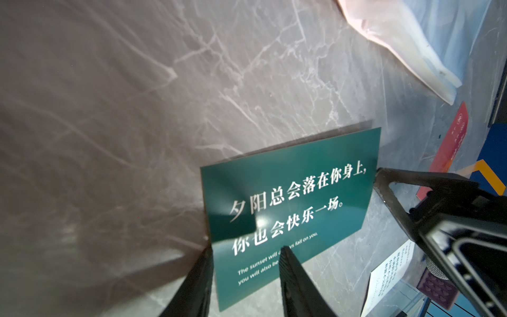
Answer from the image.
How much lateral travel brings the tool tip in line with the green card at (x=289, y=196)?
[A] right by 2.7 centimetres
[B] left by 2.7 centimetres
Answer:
A
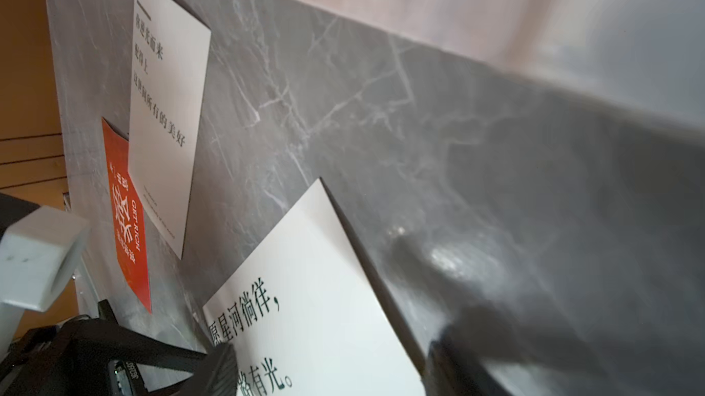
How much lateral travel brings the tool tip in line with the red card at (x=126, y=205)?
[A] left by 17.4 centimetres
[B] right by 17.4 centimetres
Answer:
A
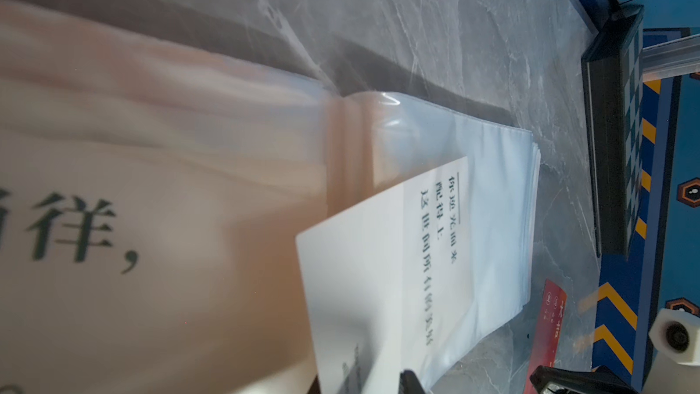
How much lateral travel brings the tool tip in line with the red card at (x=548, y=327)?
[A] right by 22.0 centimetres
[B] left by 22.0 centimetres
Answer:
A
